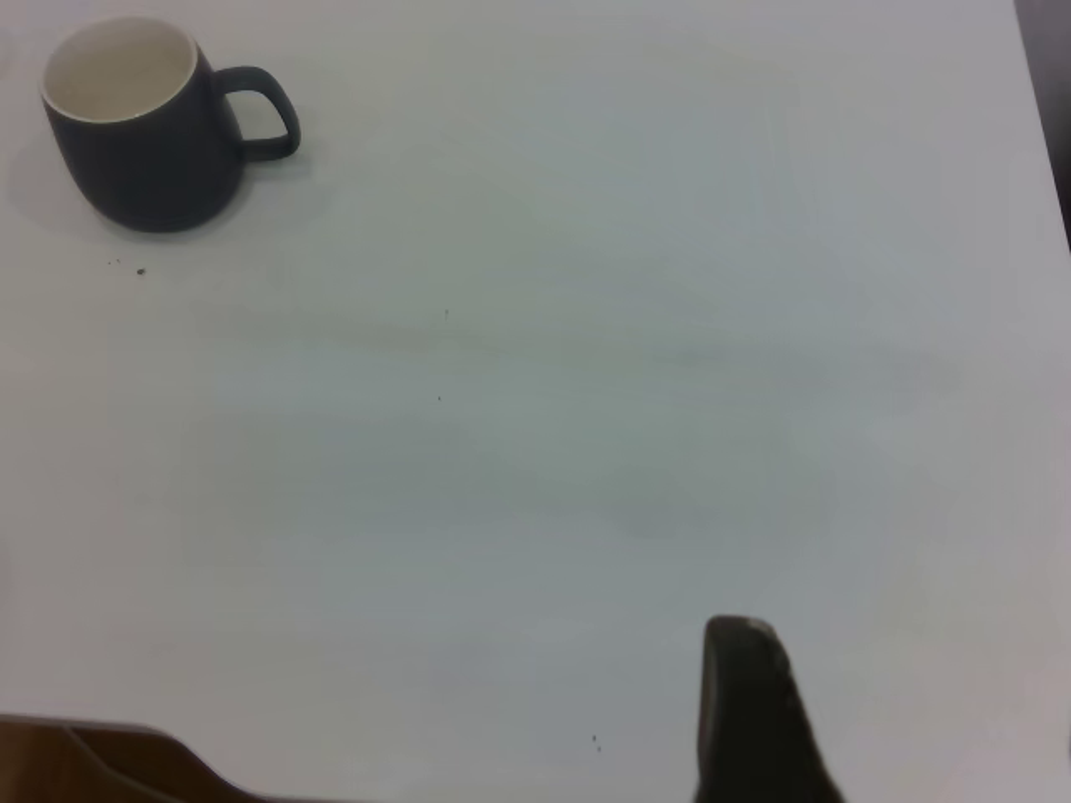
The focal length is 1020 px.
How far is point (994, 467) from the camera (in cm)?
49.9
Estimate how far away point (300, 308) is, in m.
0.546
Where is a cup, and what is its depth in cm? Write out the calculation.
Position in the image: (154, 149)
Opposite edges: (73, 180), (212, 69)
Apparent size = √((212 - 73)² + (180 - 69)²) = 178 px
Physical size ≈ 9.8 cm
Distance = focal length × physical size / apparent size = 1020 × 9.8 / 178 = 56.2 cm
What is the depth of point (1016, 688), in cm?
45.0
